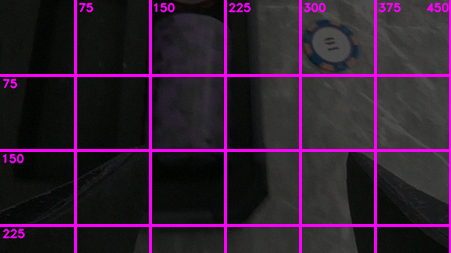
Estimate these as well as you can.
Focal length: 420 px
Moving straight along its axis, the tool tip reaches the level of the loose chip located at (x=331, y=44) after 0.14 metres.
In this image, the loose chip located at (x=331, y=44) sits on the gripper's right.
